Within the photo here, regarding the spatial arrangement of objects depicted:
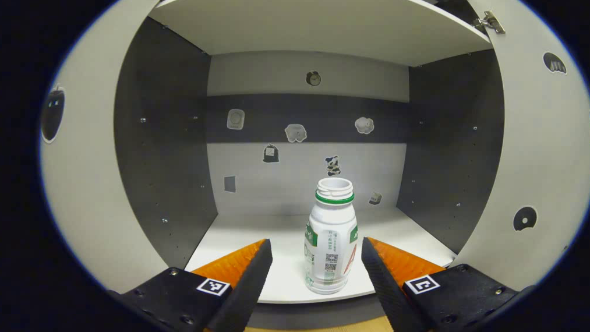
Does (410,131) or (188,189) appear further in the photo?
(410,131)

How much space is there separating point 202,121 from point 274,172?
0.210 meters

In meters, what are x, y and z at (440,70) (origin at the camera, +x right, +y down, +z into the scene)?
(0.295, -0.223, 0.248)

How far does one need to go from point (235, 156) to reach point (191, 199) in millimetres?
151

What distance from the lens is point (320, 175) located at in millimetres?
433

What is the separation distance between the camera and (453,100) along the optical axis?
9.17 inches

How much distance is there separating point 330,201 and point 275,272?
20.7 cm

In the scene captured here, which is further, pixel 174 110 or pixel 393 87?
pixel 393 87

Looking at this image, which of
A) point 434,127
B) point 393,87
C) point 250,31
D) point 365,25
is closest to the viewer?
point 365,25

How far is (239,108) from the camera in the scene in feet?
1.252

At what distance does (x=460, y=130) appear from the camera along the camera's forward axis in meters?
0.229

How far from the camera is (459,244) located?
8.33 inches

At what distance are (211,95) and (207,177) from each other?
0.214 metres

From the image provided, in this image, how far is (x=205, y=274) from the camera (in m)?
0.086

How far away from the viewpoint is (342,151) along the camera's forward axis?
417 mm

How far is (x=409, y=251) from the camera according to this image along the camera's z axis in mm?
280

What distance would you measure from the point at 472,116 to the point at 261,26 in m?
0.398

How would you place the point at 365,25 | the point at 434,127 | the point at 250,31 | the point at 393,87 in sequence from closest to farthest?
the point at 365,25
the point at 250,31
the point at 434,127
the point at 393,87

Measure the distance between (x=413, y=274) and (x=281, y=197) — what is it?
0.386 metres

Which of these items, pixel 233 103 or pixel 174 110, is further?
pixel 233 103

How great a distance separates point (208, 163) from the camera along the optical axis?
411mm

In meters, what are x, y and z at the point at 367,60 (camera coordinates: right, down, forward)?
(0.167, -0.284, 0.353)

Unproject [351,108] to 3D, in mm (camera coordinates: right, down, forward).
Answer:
(126, -148, 387)
